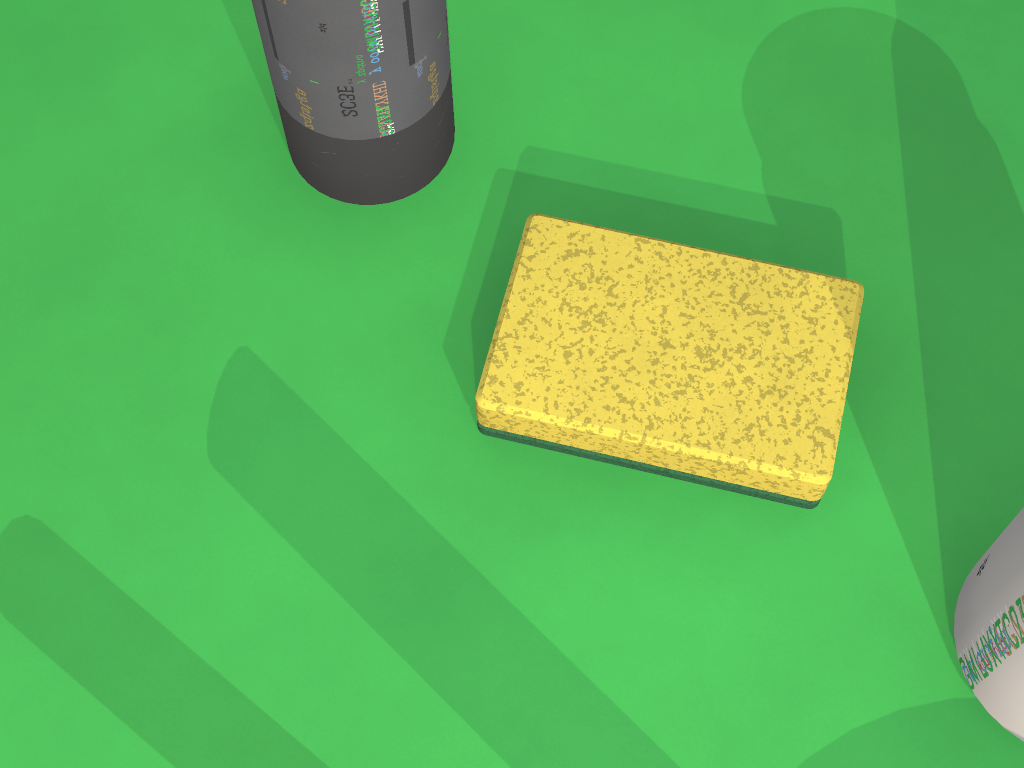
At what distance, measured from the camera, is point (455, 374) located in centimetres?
50.6

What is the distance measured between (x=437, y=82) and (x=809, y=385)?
0.507ft

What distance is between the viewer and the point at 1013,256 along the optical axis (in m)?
0.524

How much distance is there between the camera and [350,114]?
48.5 cm

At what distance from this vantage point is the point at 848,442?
0.495m

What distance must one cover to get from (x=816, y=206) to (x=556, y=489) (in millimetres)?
140

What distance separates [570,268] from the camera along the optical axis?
1.624 feet

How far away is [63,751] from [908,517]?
0.883 feet

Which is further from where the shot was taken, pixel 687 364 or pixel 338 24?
pixel 687 364

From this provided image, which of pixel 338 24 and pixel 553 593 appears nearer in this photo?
pixel 338 24

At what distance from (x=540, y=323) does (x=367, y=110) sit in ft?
0.286

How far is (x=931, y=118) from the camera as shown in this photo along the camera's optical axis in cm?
54.8

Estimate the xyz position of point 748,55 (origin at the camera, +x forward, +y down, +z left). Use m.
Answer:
(0.561, -0.121, -0.087)

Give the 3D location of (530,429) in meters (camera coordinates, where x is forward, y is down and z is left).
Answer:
(0.482, 0.014, -0.006)

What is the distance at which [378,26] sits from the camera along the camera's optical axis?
0.449m

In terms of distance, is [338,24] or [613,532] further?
[613,532]

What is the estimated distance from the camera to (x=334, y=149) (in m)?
0.505
